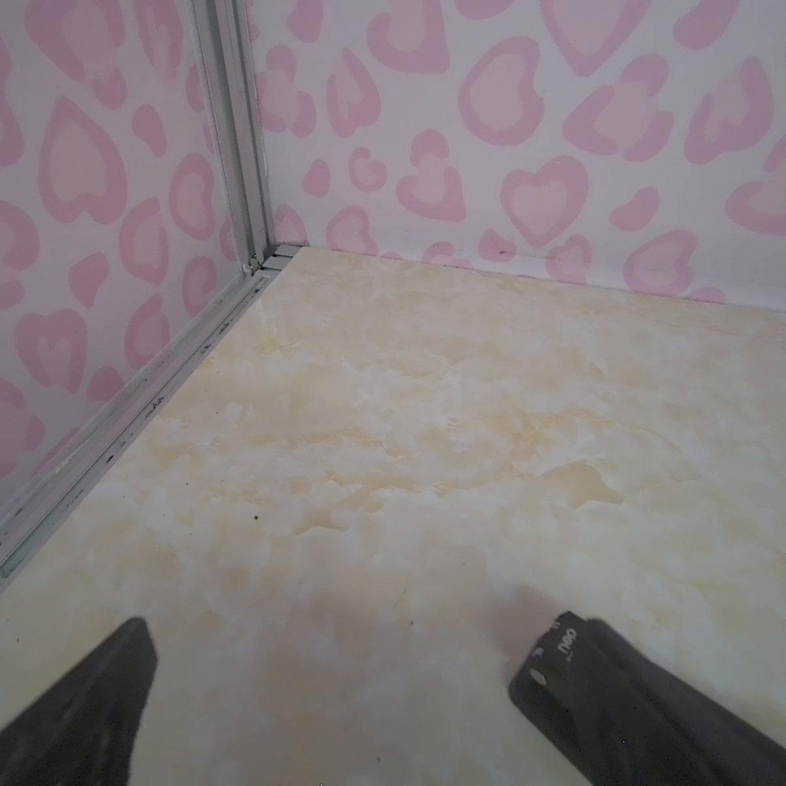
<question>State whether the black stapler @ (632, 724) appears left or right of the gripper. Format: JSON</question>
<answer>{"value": "right"}</answer>
